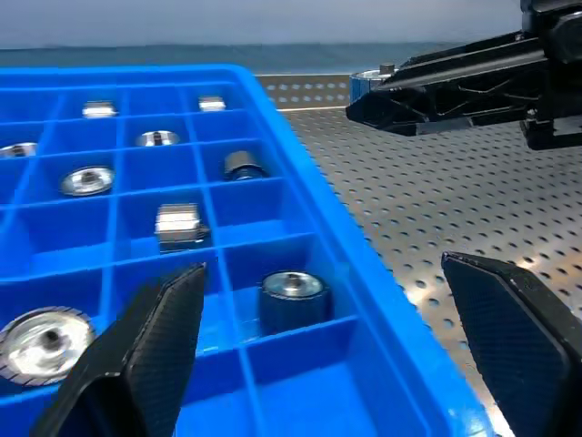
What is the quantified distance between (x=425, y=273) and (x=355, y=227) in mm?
136

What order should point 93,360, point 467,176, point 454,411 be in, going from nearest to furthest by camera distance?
point 93,360, point 454,411, point 467,176

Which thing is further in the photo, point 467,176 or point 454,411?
point 467,176

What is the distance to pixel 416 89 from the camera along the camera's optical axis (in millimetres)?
143

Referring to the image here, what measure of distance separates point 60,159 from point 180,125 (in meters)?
0.085

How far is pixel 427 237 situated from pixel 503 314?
265 mm

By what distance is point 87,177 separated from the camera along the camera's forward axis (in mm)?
227

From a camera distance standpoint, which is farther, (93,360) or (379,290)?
(379,290)

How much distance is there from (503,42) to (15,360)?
0.788 ft

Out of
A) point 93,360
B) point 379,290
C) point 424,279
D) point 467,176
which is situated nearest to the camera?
point 93,360

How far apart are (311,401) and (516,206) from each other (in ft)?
1.086

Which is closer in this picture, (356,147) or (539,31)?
(539,31)

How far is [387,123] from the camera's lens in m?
0.155

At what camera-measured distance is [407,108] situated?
0.485 feet

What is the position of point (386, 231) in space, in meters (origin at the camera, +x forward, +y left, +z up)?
(0.326, -0.085, -0.010)

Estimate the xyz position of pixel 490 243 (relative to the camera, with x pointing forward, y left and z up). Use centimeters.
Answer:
(33.6, -18.5, -2.1)

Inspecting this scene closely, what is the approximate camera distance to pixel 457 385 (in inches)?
4.68

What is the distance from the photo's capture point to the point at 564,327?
0.208 feet

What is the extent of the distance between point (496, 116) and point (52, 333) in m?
0.212

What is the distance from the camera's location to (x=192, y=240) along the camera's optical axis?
0.667ft

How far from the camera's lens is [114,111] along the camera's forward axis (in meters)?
0.282

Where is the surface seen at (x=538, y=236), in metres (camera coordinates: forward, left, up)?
(0.347, -0.239, -0.015)

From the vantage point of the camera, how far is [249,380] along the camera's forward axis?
0.438 ft
